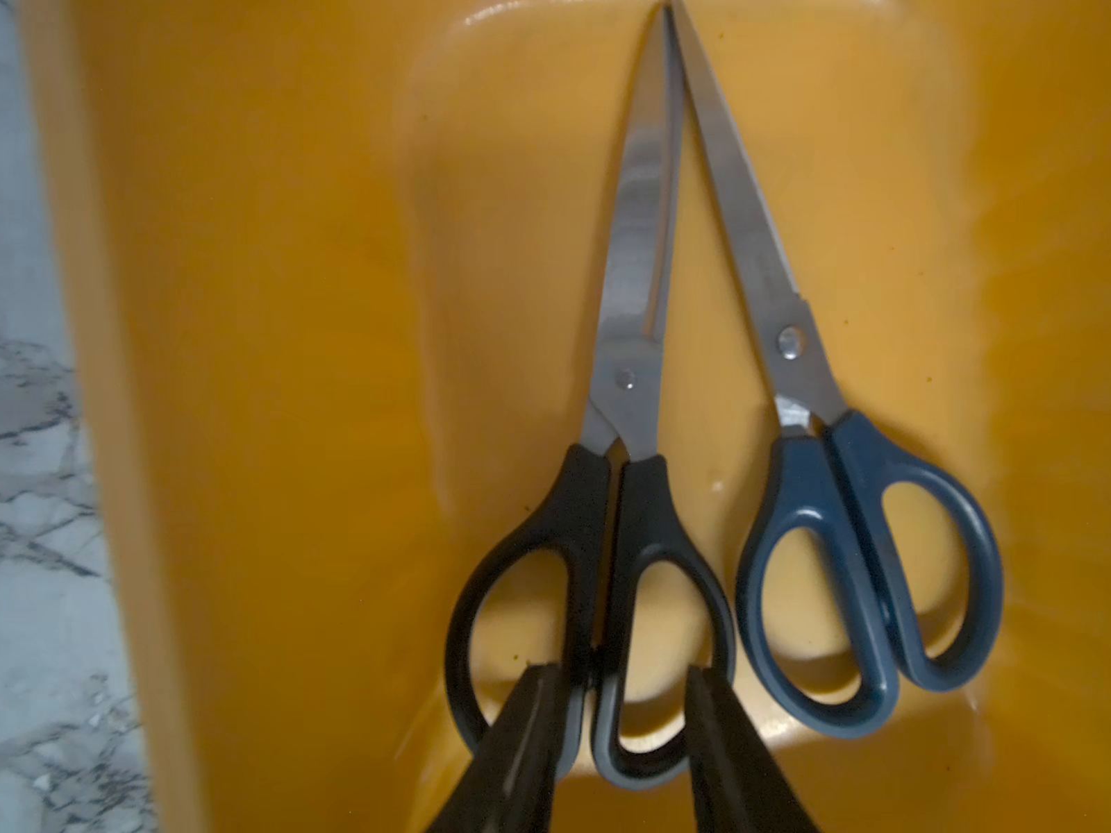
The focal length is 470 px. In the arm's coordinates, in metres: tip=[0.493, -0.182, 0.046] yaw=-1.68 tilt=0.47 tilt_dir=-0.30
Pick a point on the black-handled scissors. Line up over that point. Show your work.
Black-handled scissors: pixel (629, 375)
Spot straight below the gripper: (615, 651)
Error right in the image ≈ 0.004 m
Error up in the image ≈ 0.062 m
Image right, in the arm's axes = (cos(yaw), sin(yaw)) = (cos(-1.68), sin(-1.68)) = (-0.109, -0.994)
Image up, in the arm's axes = (-sin(yaw), cos(yaw)) = (0.994, -0.109)
Move = error right * image right + error up * image up = 0.004 * (-0.109, -0.994) + 0.062 * (0.994, -0.109) = (0.061, -0.011) m
Goal = tip + move = (0.493, -0.182) + (0.061, -0.011) = (0.554, -0.193) m
Distance to move = sqrt(0.061^2 + (-0.011)^2) = 0.062 m
Lined up before the move (within 0.02 m)? 0.062 >= 0.02, so no
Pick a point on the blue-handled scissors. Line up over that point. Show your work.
Blue-handled scissors: pixel (789, 346)
Spot straight below the gripper: (615, 651)
Error right in the image ≈ 0.044 m
Error up in the image ≈ 0.069 m
Image right, in the arm's axes = (cos(yaw), sin(yaw)) = (cos(-1.68), sin(-1.68)) = (-0.109, -0.994)
Image up, in the arm's axes = (-sin(yaw), cos(yaw)) = (0.994, -0.109)
Move = error right * image right + error up * image up = 0.044 * (-0.109, -0.994) + 0.069 * (0.994, -0.109) = (0.064, -0.051) m
Goal = tip + move = (0.493, -0.182) + (0.064, -0.051) = (0.557, -0.233) m
Distance to move = sqrt(0.064^2 + (-0.051)^2) = 0.082 m
Lined up before the move (within 0.02 m)? 0.082 >= 0.02, so no
